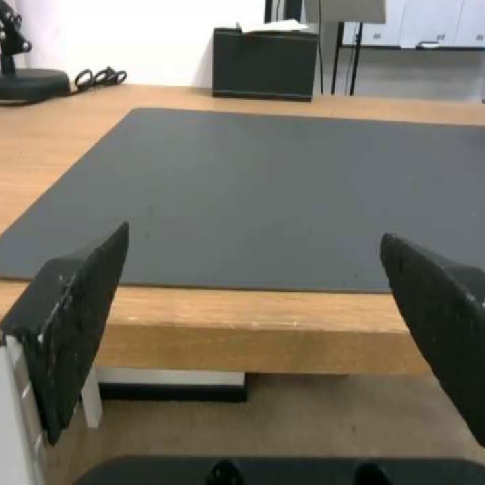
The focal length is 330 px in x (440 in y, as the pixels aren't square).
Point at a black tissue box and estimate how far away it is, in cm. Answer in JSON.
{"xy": [259, 65], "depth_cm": 61.6}
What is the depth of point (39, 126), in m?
0.41
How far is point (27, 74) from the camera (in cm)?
57.8
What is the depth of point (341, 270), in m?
0.19
